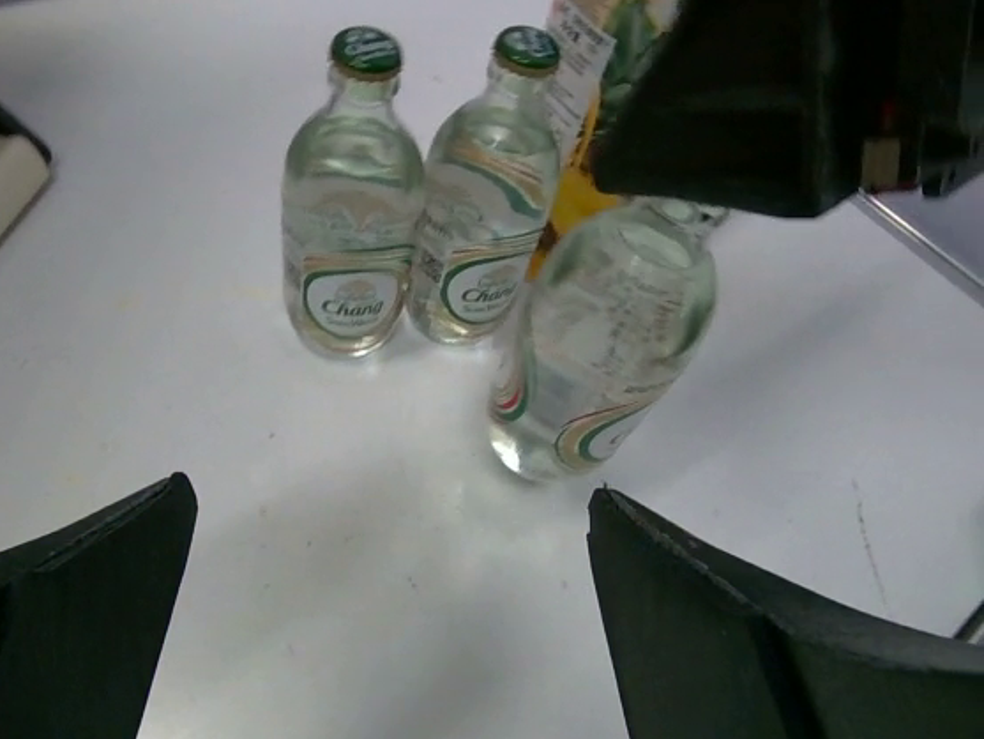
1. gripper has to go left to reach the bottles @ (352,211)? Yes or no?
yes
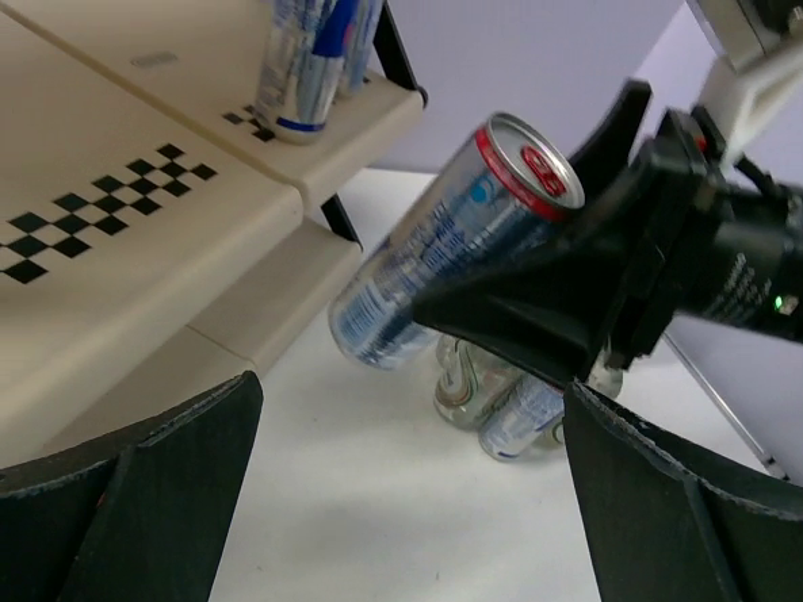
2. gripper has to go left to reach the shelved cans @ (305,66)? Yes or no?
yes
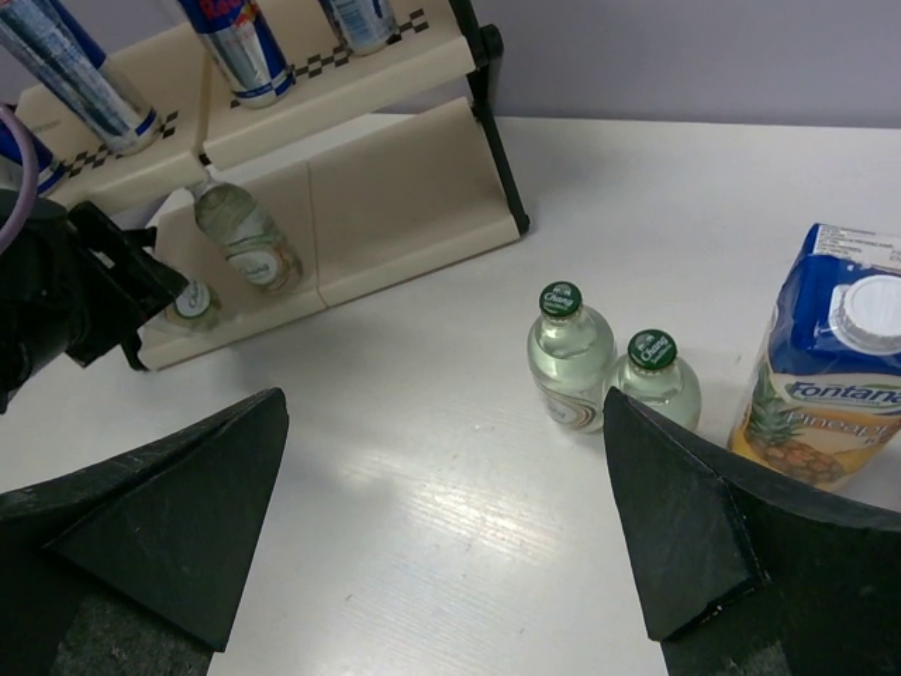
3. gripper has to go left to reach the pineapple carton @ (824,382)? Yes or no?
no
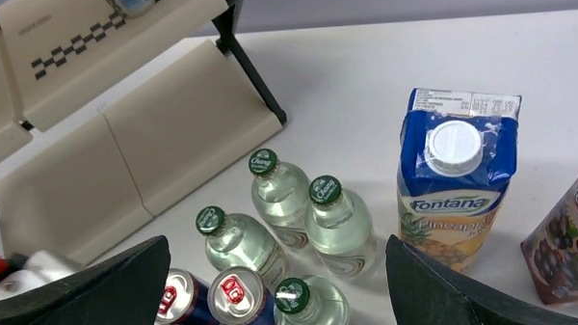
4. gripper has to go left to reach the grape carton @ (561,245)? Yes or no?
no
